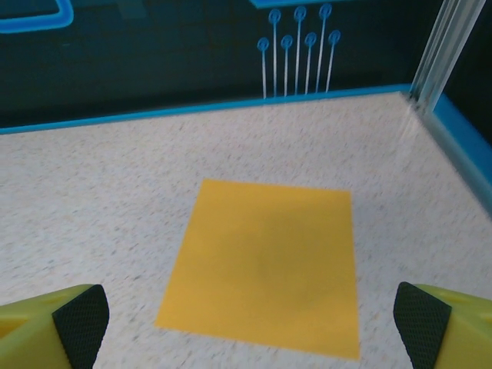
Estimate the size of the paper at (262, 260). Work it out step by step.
Real size ~ 19.0 cm
Edge pixels: (180, 247), (355, 276)
Size in pixels = sqrt((355 - 180)**2 + (276 - 247)**2) = 177 px
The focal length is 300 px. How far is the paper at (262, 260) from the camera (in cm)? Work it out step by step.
Depth = focal length * real size / size in pixels = 300 * 19.0 / 177 = 32.2 cm
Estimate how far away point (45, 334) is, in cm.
6.7
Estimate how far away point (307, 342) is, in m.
0.270
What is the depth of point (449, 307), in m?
0.071
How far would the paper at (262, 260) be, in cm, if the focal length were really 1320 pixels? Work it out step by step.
Depth = focal length * real size / size in pixels = 1320 * 19.0 / 177 = 141.7 cm
